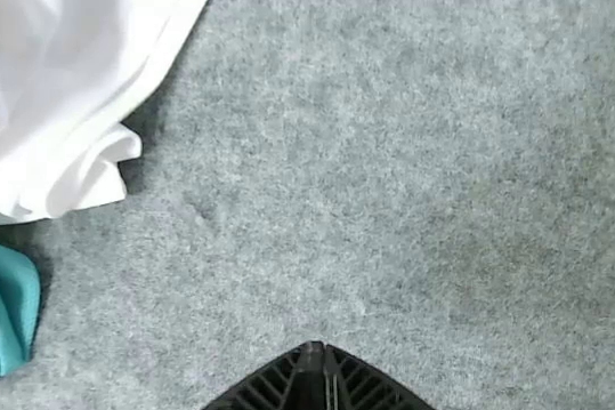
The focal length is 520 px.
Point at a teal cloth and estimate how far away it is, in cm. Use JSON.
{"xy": [14, 274], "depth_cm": 17.0}
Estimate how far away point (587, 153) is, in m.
0.172
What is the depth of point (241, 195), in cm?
17.5
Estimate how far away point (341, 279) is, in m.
0.177
